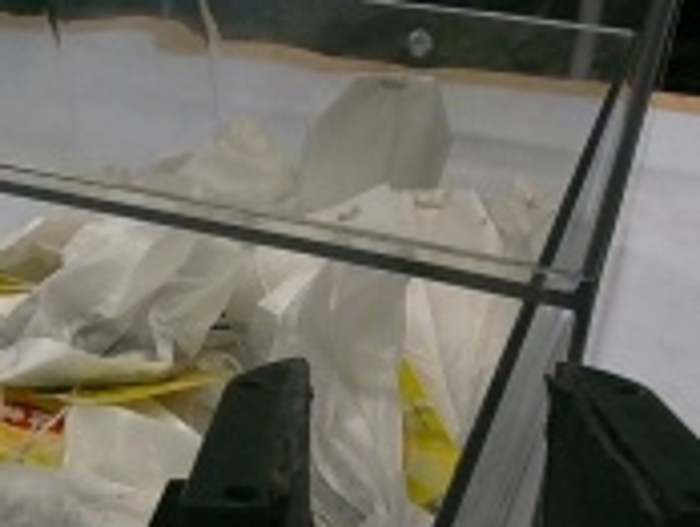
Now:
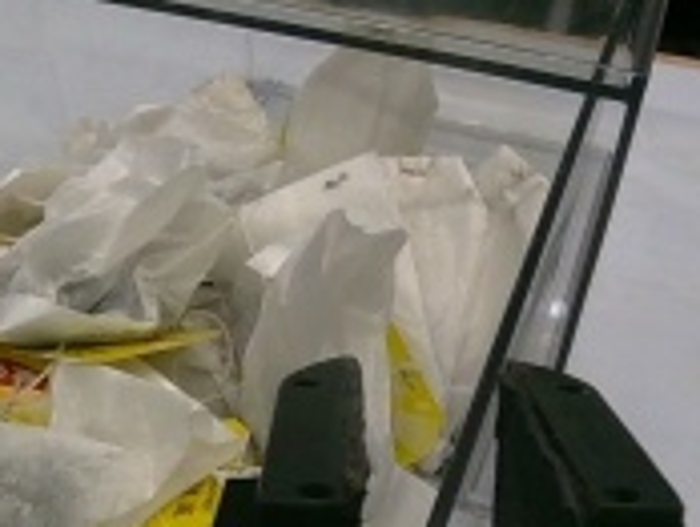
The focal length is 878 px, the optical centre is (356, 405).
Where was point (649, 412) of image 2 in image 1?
out of view
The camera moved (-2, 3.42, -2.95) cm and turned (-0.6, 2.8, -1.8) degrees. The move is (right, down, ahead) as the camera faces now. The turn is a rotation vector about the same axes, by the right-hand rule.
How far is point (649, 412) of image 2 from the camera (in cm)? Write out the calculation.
In image 1: out of view, so can't triangulate
Depth by eye ≈ 24.2 cm
